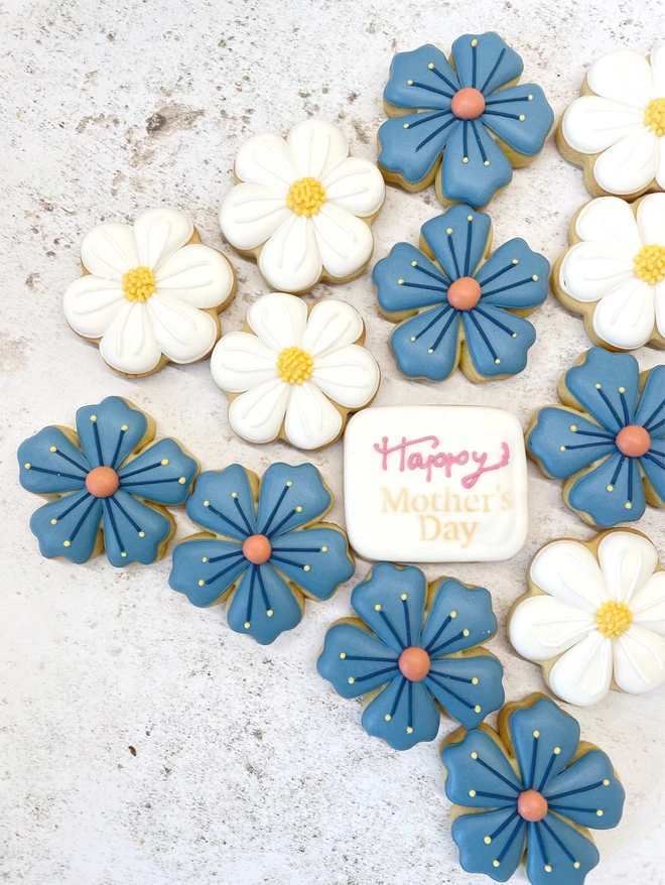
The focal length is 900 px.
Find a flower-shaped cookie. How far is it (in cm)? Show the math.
Position in the image: (262, 546)
Edge pixels: (212, 605), (316, 470)
Size in pixels = √((316 - 212)² + (605 - 470)²) = 170 px
Real size ≈ 6.8 cm
Depth = focal length × real size / size in pixels = 900 × 6.8 / 170 = 36.0 cm
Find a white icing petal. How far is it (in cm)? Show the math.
Position in the image: (569, 575)
Edge pixels: (539, 551), (607, 601)
Size in pixels = √((607 - 539)² + (601 - 551)²) = 84 px
Real size ≈ 3.3 cm
Depth = focal length × real size / size in pixels = 900 × 3.3 / 84 = 35.4 cm
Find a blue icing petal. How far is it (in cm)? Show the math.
Position in the image: (313, 559)
Edge pixels: (273, 545), (353, 573)
Size in pixels = √((353 - 273)² + (573 - 545)²) = 85 px
Real size ≈ 3.3 cm
Depth = focal length × real size / size in pixels = 900 × 3.3 / 85 = 34.9 cm
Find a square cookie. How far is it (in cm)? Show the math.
Position in the image: (434, 484)
Edge pixels: (344, 478), (525, 490)
Size in pixels = √((525 - 344)² + (490 - 478)²) = 181 px
Real size ≈ 7.3 cm
Depth = focal length × real size / size in pixels = 900 × 7.3 / 181 = 36.3 cm
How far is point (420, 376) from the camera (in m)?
0.366
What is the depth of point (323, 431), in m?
0.359
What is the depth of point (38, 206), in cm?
38.0
